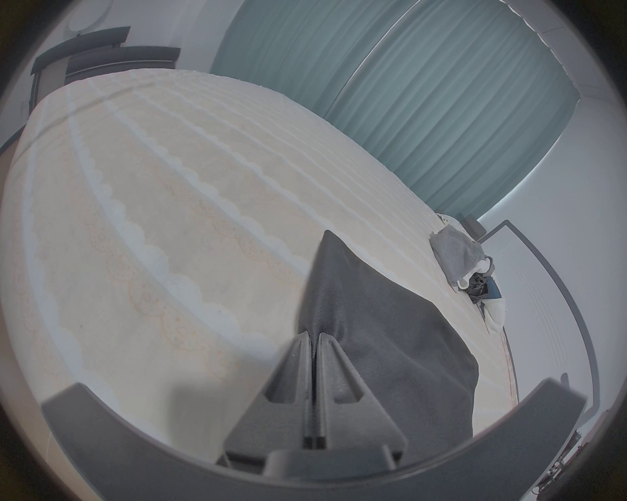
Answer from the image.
Give me the direct distance from the spot at pixel 232,346 to the spot at pixel 255,160.
(A) 21 centimetres (B) 44 centimetres
(A)
What's the depth to the spot at pixel 286,213?
(A) 8 centimetres (B) 37 centimetres (C) 17 centimetres (D) 77 centimetres
(C)
How long would a straight line from the spot at pixel 286,213 to the spot at pixel 414,123 be?
(A) 78 centimetres (B) 156 centimetres
(B)
At what distance from the camera does the spot at pixel 384,243 appear?
(A) 26 centimetres (B) 12 centimetres (C) 17 centimetres (D) 8 centimetres
(A)
How far off is the spot at pixel 232,346 from whoever took this picture?
(A) 4 centimetres (B) 8 centimetres
(B)
Calculate the distance from the spot at pixel 384,243 to the spot at pixel 412,119.
(A) 376 centimetres (B) 146 centimetres (C) 234 centimetres
(B)
